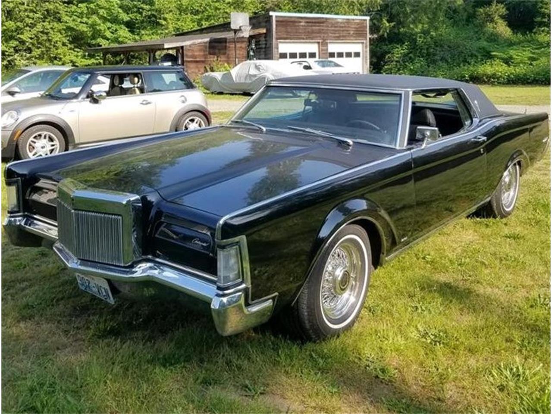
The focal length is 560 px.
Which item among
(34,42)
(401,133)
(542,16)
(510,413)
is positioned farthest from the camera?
(542,16)

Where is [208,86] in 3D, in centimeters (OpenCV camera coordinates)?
(-296, -526, 2441)

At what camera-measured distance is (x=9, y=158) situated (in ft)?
27.0

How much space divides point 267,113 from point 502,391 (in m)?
2.78

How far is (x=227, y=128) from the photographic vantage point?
4.55 metres

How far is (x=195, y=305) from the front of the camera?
2.67m

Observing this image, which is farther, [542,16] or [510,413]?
[542,16]

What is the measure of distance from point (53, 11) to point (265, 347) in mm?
32879

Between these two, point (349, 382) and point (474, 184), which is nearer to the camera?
point (349, 382)

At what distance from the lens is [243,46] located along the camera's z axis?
27.9 metres

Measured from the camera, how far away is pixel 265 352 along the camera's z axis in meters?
3.07

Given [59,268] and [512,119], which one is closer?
[59,268]

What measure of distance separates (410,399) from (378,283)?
1.34 metres

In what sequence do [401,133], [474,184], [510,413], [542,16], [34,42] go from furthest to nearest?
1. [542,16]
2. [34,42]
3. [474,184]
4. [401,133]
5. [510,413]

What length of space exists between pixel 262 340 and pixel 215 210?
0.93 meters

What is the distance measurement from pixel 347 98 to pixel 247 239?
2.00 m

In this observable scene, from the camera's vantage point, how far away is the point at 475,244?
489 cm

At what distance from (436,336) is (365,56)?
95.8 ft

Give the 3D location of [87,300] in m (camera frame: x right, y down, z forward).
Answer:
(-1.26, 0.63, 3.73)

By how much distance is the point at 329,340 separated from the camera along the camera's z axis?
3191 mm

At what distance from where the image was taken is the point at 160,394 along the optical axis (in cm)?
270

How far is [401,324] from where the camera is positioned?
11.2 feet

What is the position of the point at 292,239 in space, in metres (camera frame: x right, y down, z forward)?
(0.08, 0.17, 2.83)
